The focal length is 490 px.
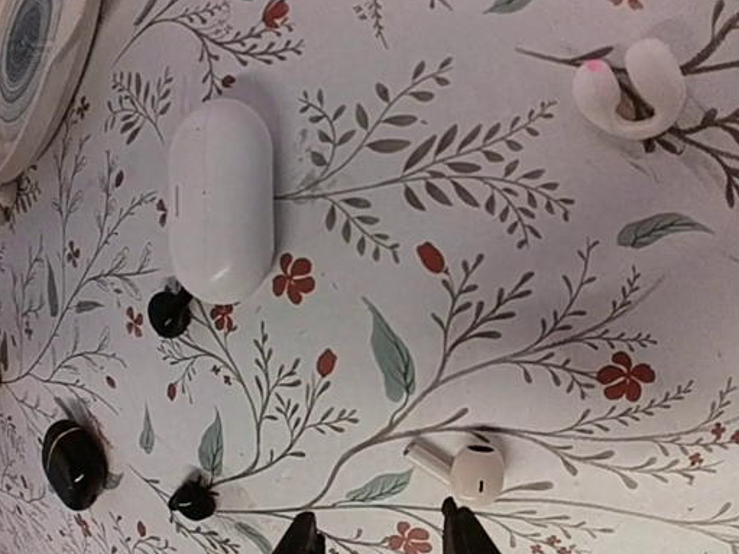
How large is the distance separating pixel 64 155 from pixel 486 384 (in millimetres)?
236

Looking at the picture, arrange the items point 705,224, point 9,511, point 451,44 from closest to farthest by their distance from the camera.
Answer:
point 705,224
point 451,44
point 9,511

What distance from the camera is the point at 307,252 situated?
156 mm

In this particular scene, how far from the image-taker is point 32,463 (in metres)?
0.290

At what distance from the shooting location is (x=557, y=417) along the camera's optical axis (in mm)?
124

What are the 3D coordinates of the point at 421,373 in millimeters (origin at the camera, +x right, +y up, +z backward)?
(15, -28, -141)

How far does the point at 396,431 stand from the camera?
0.146 m

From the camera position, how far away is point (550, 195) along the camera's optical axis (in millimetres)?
120

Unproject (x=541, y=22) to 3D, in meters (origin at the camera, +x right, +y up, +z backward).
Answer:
(0.046, 0.068, -0.115)

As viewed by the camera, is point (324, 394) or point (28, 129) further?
point (28, 129)

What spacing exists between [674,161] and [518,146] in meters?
0.041

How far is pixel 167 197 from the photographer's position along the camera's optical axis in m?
0.185

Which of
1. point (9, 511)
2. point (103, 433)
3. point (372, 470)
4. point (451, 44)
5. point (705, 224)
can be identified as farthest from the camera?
point (9, 511)

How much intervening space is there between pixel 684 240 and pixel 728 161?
2.4 cm

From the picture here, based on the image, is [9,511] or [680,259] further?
[9,511]

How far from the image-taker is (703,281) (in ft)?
0.338

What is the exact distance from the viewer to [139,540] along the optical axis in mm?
227

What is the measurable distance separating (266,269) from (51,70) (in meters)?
0.153

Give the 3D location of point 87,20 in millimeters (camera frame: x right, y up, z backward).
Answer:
(-133, 120, -184)

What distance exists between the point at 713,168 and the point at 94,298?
0.827 ft

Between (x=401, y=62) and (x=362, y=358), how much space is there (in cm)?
8.9

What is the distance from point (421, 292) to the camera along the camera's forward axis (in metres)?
0.139

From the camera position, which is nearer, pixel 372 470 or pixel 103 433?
pixel 372 470
